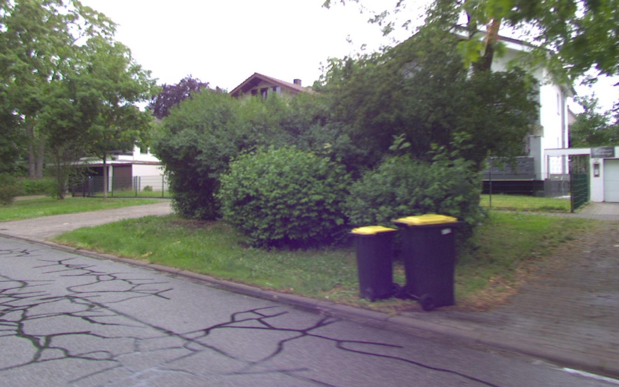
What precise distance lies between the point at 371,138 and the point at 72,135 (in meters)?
20.7

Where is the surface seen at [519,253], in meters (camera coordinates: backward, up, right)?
(-8.58, -1.03, 3.77)

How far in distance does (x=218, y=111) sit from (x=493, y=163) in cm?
744

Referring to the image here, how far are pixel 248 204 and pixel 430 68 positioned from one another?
446 centimetres

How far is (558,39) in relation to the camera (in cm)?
441

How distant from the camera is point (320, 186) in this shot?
342 inches

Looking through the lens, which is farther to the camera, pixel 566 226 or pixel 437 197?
pixel 566 226

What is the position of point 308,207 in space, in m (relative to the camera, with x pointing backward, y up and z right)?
(-8.56, -0.25, -0.03)

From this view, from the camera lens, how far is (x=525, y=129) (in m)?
9.76

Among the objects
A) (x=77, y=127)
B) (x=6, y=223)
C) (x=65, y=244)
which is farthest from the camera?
(x=77, y=127)

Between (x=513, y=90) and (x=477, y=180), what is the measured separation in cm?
345

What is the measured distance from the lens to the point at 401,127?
10058 millimetres

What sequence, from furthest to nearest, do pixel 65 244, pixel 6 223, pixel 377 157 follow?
1. pixel 6 223
2. pixel 65 244
3. pixel 377 157

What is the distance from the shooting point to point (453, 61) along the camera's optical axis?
9.86 m

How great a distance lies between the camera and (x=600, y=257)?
8498 millimetres

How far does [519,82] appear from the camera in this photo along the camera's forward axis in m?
10.4

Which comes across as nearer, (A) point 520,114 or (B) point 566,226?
(A) point 520,114

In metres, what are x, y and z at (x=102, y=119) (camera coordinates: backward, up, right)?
(-23.34, 3.69, -10.63)

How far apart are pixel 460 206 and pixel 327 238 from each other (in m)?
2.71

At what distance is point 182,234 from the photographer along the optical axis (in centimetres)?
1107

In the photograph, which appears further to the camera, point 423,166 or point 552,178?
point 552,178

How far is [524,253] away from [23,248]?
1101 cm

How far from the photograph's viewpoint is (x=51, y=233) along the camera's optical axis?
536 inches
